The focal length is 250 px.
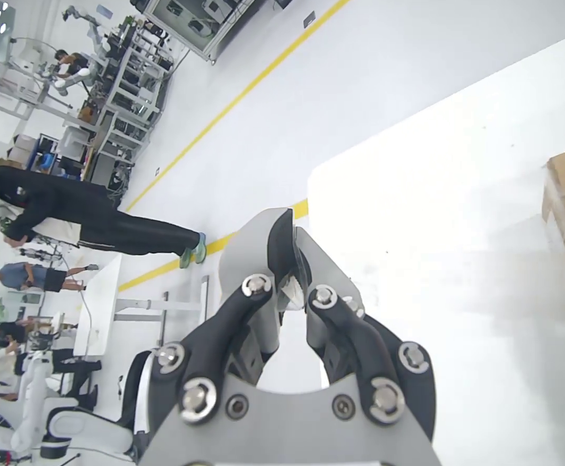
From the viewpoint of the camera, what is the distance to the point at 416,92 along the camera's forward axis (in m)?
1.115

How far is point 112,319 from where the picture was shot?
1.444 meters

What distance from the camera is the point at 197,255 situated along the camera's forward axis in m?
2.112

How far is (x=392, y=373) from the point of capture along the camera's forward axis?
66 mm

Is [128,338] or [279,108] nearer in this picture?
[279,108]

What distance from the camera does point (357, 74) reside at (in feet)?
4.571

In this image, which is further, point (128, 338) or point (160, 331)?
point (128, 338)

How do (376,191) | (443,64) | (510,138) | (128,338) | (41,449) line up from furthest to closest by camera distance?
(128,338), (41,449), (443,64), (376,191), (510,138)

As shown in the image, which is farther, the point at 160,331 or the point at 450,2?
the point at 160,331

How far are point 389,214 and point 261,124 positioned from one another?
1.756 metres

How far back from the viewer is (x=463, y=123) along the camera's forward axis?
39.9 cm

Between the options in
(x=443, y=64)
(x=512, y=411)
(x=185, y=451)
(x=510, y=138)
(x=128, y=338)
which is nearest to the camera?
(x=185, y=451)

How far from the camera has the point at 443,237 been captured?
0.388 metres

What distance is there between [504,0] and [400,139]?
46.05 inches

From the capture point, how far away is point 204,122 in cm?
278.7

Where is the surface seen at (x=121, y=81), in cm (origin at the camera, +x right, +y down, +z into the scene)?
(-270.5, -254.7, 413.9)

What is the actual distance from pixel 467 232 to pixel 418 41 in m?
1.311

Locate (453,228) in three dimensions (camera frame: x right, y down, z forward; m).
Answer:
(0.270, -0.007, 0.380)

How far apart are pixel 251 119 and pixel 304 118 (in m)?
0.654

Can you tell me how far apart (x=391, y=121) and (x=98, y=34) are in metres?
5.305

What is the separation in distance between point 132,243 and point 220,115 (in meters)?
1.532

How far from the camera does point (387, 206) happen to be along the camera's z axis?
464 mm

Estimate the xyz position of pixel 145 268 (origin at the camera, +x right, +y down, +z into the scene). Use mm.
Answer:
(-1610, 413, 2991)
